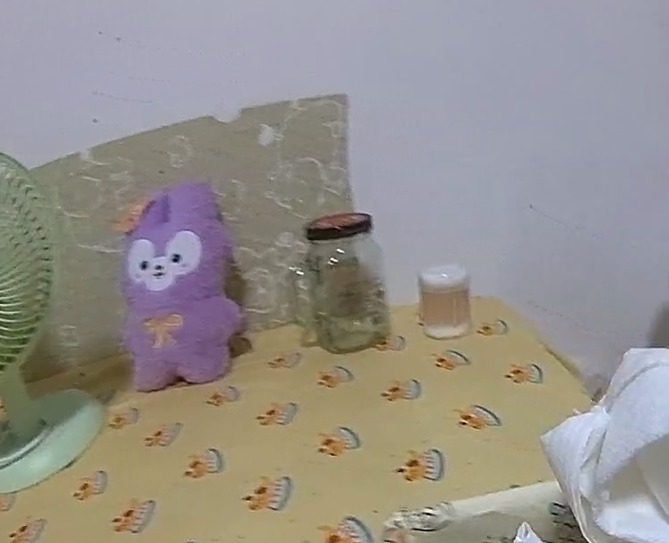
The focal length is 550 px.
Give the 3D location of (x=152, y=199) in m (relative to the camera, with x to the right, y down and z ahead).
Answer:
(-0.218, -0.096, 0.634)

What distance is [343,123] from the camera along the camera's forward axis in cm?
65.2

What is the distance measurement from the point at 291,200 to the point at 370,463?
1.201 ft

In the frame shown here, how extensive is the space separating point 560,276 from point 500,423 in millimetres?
366

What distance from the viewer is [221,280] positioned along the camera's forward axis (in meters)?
0.613

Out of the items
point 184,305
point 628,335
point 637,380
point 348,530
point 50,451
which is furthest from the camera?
point 628,335

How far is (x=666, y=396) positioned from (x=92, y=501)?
17.95 inches

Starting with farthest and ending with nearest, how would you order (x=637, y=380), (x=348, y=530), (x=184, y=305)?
(x=184, y=305) → (x=348, y=530) → (x=637, y=380)

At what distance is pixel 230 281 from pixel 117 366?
18.1 cm

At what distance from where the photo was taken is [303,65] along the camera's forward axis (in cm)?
63.0

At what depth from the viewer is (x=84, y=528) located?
386 millimetres

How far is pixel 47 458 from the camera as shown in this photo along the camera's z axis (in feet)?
1.588

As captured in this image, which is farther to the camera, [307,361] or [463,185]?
[463,185]

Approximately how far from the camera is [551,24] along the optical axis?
0.626 m

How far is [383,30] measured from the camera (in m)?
0.623

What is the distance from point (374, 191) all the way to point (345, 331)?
7.28 inches

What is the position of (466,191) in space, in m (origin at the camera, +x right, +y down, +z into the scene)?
(0.159, -0.104, 0.682)

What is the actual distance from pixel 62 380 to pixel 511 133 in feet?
2.134

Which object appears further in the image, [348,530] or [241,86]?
[241,86]

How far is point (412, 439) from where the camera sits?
1.375ft

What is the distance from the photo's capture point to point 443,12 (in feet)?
2.031

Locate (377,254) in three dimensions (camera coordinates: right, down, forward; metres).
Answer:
(0.045, -0.018, 0.590)
